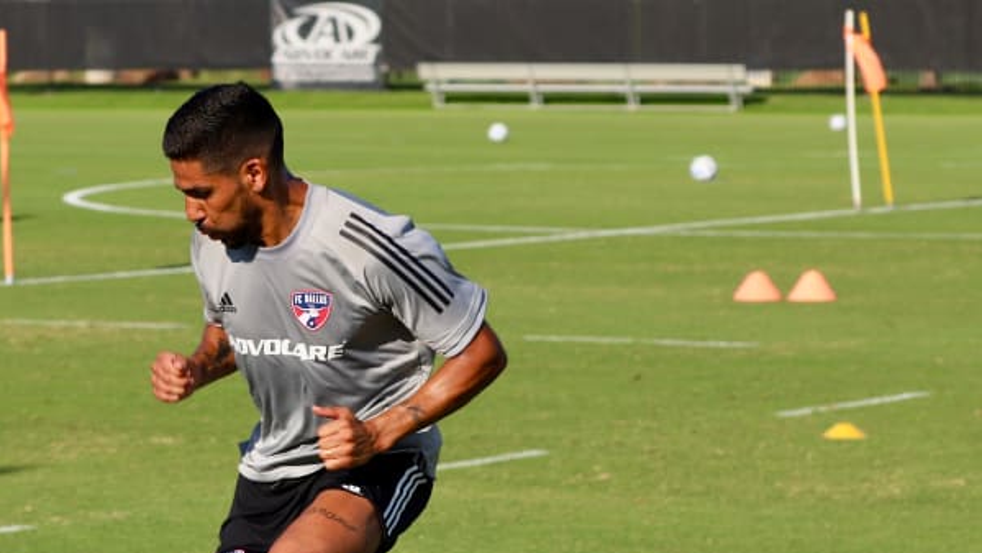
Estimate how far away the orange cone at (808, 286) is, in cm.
2068.8
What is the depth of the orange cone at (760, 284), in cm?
2067.2
